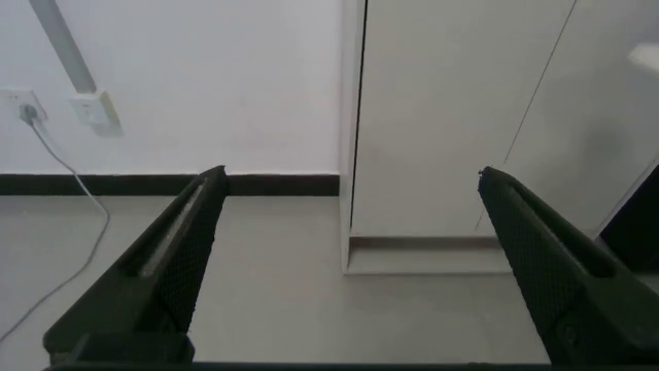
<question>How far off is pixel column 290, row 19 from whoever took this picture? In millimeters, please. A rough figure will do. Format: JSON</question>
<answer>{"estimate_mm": 635}</answer>
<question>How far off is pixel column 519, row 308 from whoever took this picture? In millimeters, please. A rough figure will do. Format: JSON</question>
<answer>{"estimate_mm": 672}</answer>
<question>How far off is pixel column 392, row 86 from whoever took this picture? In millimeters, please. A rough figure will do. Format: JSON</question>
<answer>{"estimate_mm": 441}</answer>
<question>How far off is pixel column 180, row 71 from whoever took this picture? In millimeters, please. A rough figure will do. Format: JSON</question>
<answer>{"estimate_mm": 695}</answer>
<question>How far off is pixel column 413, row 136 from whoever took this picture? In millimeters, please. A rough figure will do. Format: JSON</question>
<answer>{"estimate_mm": 493}</answer>
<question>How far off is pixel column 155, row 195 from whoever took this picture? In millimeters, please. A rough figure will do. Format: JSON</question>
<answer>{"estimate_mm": 885}</answer>
